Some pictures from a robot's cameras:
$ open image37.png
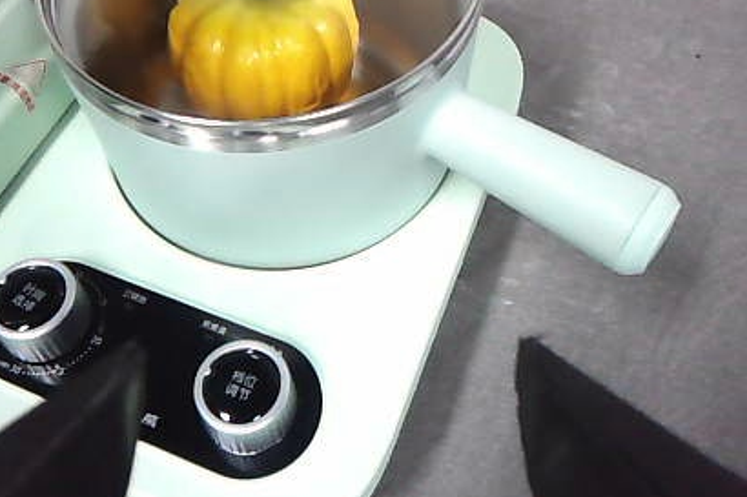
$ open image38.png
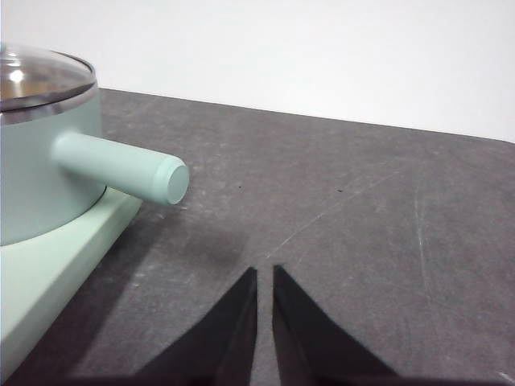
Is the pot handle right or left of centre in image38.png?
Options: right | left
left
